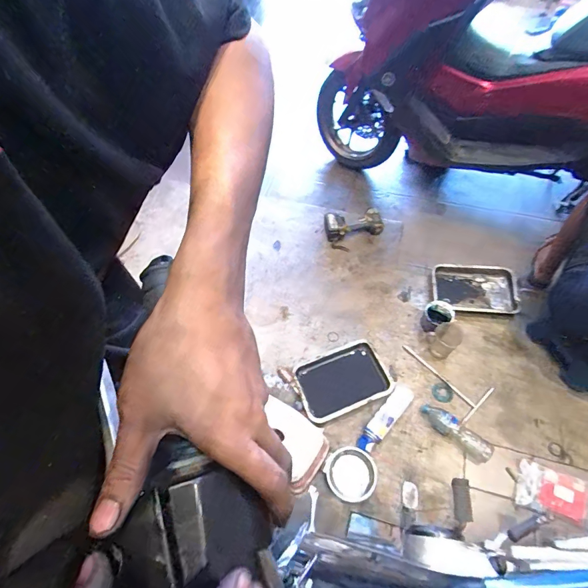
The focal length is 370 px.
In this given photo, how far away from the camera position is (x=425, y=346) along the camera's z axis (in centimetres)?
135.4

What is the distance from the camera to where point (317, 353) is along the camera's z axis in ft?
4.55

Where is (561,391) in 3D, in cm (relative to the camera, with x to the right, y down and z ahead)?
(90.3, 32.7, 126.4)

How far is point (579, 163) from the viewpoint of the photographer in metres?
1.31

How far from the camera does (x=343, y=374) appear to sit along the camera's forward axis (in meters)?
1.34

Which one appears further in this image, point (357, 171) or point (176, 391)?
point (357, 171)

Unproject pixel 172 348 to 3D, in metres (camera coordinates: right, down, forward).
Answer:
(-0.066, 0.030, 0.205)

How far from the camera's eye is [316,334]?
142.8cm

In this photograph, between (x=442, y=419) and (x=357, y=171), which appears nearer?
(x=442, y=419)

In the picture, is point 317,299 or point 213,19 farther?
point 317,299

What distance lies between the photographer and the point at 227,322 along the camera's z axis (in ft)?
0.72

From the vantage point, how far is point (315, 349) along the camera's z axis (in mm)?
1399

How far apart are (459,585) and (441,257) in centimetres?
109.2

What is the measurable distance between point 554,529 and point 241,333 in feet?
4.31

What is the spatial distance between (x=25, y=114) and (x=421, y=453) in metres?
1.31

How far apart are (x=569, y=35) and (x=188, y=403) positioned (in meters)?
1.40

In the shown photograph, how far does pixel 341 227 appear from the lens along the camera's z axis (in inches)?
64.20

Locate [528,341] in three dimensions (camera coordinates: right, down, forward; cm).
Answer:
(83.6, 16.8, 133.7)

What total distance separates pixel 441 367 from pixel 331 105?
1.25 meters

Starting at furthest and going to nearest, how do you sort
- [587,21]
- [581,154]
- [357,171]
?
[357,171] → [581,154] → [587,21]

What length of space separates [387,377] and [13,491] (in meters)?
1.17

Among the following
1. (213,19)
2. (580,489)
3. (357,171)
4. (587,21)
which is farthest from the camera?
(357,171)

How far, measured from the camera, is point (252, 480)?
0.677 feet
